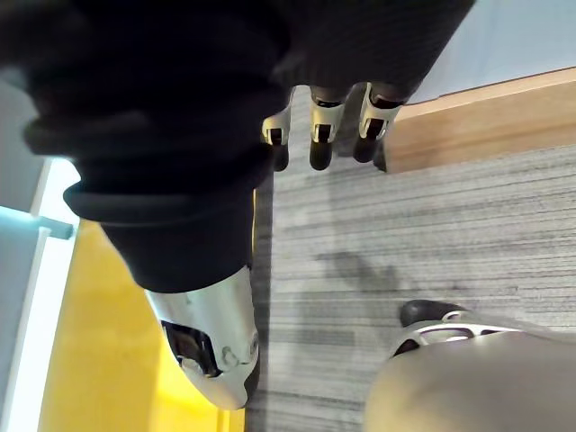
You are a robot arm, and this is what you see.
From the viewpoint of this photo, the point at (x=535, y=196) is 491 millimetres away.
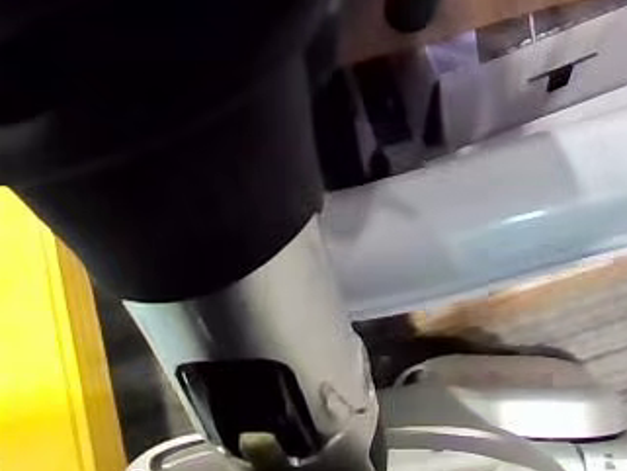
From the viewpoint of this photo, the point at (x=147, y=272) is 66 millimetres away.
